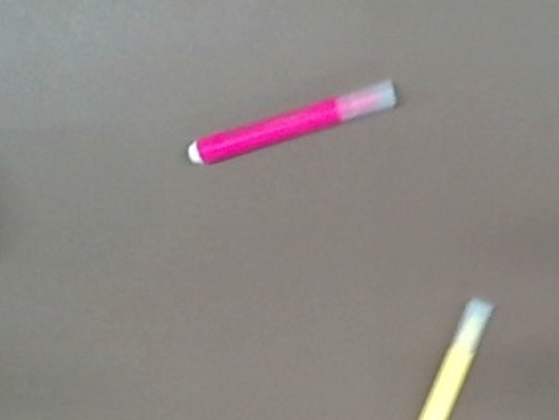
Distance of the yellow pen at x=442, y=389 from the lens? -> 50.8 centimetres
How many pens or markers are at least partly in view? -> Two
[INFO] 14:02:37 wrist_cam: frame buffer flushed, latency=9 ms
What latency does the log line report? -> 9 ms
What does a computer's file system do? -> It organises how files are stored, named and found on a storage device.
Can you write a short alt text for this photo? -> A bright pink marker and part of a yellow one lie on a plain grey-brown surface.
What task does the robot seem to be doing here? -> It may be getting ready to pick up something from the surface, though no grasp is visible yet.
